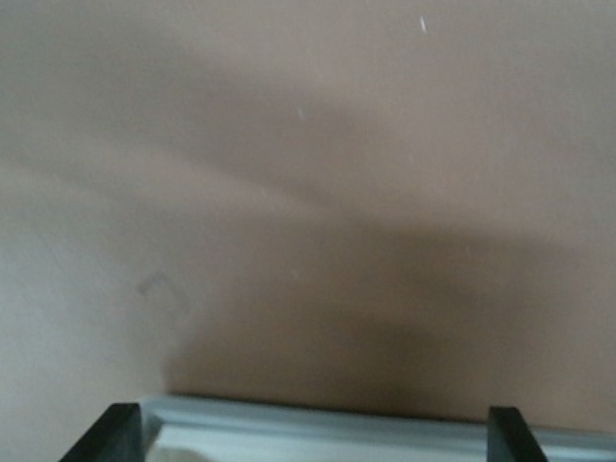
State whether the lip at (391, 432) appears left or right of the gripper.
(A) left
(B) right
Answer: B
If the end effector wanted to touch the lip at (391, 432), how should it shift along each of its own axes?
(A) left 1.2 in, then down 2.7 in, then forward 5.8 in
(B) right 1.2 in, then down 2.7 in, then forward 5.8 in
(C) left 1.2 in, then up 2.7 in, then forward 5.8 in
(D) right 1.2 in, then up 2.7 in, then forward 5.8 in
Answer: B
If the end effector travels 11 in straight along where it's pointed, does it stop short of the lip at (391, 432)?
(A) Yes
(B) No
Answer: B
